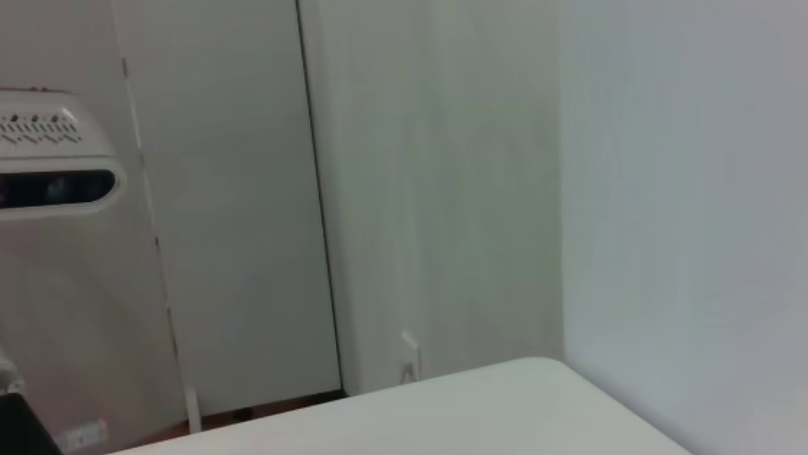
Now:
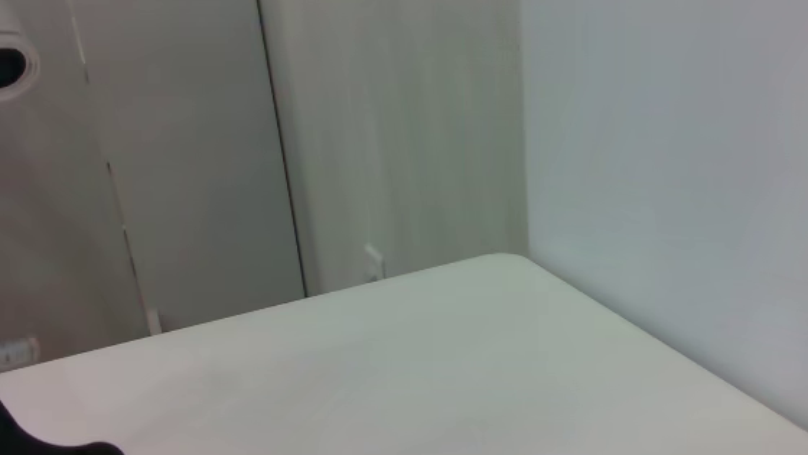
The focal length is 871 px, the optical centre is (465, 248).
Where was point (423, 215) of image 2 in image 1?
[460, 308]
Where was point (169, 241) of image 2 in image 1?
[211, 323]
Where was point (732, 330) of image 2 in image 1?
[760, 449]
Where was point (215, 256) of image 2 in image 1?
[255, 338]
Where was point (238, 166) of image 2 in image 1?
[282, 251]
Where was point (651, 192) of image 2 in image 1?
[681, 309]
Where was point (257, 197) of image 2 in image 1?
[298, 281]
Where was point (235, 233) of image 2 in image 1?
[276, 315]
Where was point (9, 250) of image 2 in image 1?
[58, 328]
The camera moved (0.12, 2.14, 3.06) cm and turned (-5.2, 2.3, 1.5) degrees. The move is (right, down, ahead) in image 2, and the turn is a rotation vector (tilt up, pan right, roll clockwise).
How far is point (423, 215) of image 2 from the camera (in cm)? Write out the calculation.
Match in image 1: (460, 308)
Lens distortion: small
Without the rotation = (460, 308) rotated by (5.2, -2.3, -1.5) degrees = (426, 229)
Disparity in y = 229 − 215 = 14 px
Pixels from centre = 229 − 248 = -19 px
Depth = (focal length × move down − pixels from centre × move ahead) / disparity = (871 × 2.14 − (-19) × 3.06) / 14 = (1863.94 − (-58.14)) / 14 = 1922.08 / 14 = 137.3 cm
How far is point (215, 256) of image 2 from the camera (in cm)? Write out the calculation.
Match in image 1: (255, 338)
Lens distortion: small
Without the rotation = (255, 338) rotated by (5.2, -2.3, -1.5) degrees = (220, 265)
Disparity in y = 265 − 256 = 9 px, too small to triangulate
Depth ≈ 213.9 cm
